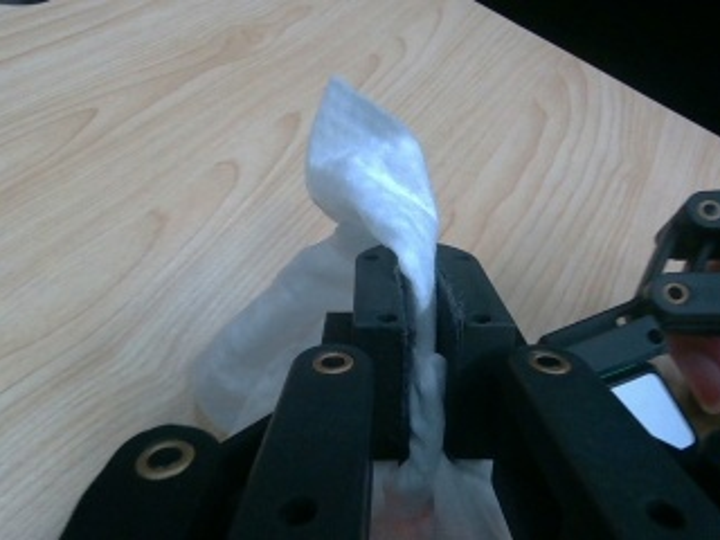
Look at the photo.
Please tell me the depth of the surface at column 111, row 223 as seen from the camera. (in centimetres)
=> Approximately 18.4 centimetres.
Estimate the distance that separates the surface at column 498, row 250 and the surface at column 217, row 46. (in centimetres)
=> Approximately 18.4 centimetres.
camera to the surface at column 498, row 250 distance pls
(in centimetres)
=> Approximately 22.5 centimetres.
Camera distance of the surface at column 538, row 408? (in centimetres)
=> Approximately 6.1 centimetres.
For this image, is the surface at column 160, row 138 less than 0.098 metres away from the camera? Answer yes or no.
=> No.
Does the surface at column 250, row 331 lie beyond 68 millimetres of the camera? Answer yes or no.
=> Yes.
